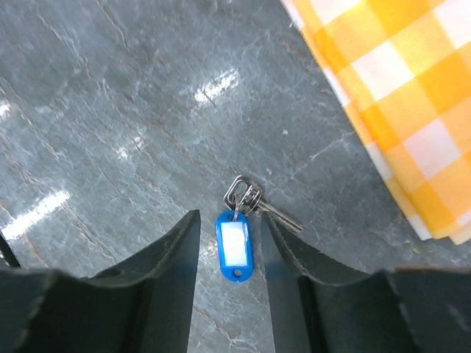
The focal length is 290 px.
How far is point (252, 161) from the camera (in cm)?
18.1
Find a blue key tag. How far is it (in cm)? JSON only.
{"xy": [232, 235], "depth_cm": 18.4}
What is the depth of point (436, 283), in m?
0.033
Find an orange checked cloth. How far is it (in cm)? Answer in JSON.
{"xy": [393, 58], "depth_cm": 15.6}
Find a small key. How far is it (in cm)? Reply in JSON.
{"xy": [251, 201], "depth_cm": 18.4}
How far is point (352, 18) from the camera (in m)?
0.157
